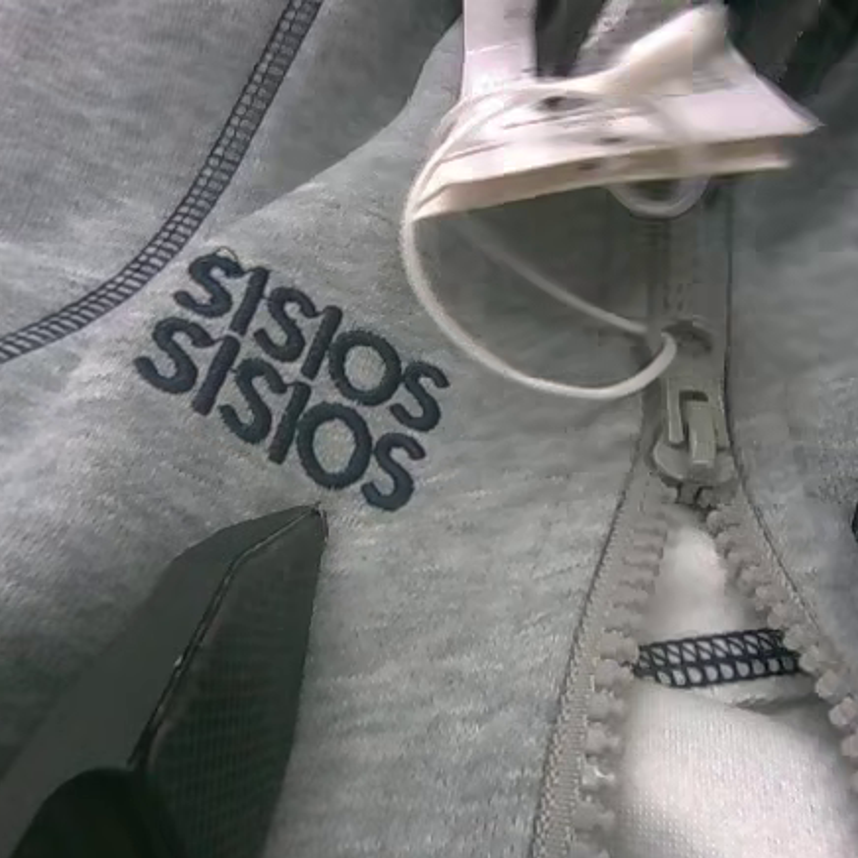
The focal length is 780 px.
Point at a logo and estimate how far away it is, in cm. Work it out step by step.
Pixel: (260, 392)
Edge pixels: (183, 314), (425, 454)
Size in pixels = √((425 − 183)² + (454 − 314)²) = 280 px
Real size ≈ 4.0 cm
Depth = focal length × real size / size in pixels = 780 × 4.0 / 280 = 11.1 cm
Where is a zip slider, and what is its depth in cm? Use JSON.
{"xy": [689, 451], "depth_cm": 11.3}
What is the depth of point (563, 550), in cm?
10.8
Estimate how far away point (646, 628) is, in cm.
10.3
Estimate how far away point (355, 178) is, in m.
0.129
